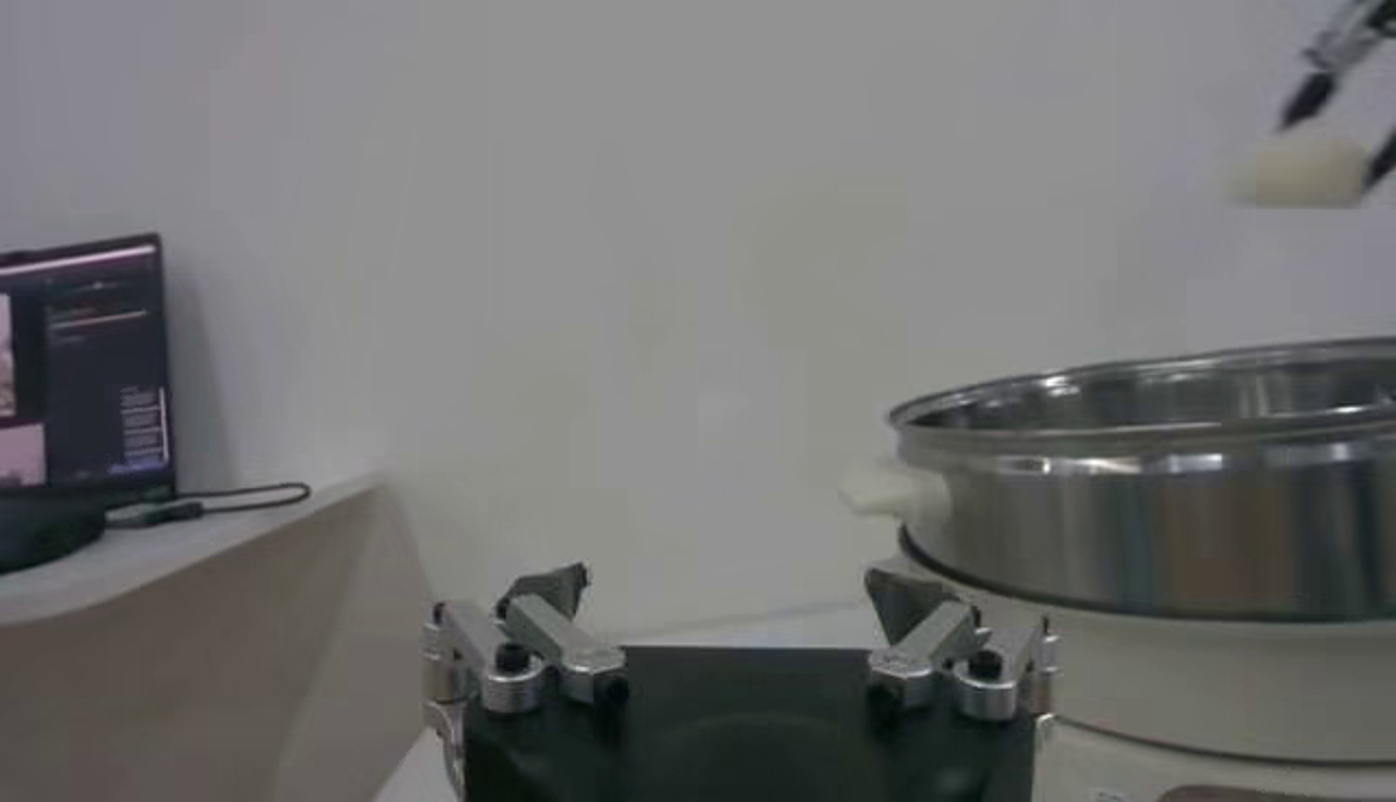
Before I go further, how long is the handle at <899, 491> in centimeters?

5.8 cm

Given the monitor at <83, 360> and the handle at <899, 491>, return the one farther from the camera.

the monitor

